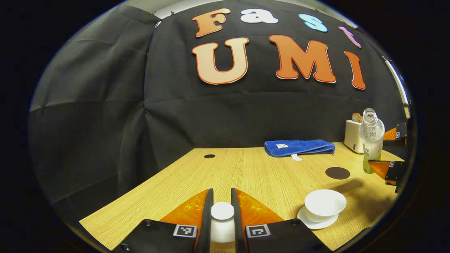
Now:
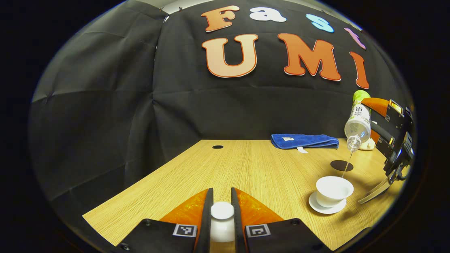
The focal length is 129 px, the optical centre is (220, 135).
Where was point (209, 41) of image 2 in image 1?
[199, 46]
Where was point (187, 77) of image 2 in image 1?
[177, 85]
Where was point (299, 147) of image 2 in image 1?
[294, 155]
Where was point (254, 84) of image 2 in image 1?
[245, 90]
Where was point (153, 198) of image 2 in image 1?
[141, 210]
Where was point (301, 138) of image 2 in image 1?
[296, 145]
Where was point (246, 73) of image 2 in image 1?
[236, 78]
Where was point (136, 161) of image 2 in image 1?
[129, 171]
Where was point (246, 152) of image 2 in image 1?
[238, 161]
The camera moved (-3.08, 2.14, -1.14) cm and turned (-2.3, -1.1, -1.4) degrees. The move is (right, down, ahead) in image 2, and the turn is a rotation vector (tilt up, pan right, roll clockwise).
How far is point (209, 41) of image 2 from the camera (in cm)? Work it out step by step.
Match in image 1: (199, 46)
Lens distortion: too large to triangulate
Depth by eye ≈ 57.6 cm
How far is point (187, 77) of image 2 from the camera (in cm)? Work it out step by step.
Match in image 1: (177, 85)
Lens distortion: too large to triangulate
Depth by eye ≈ 67.1 cm
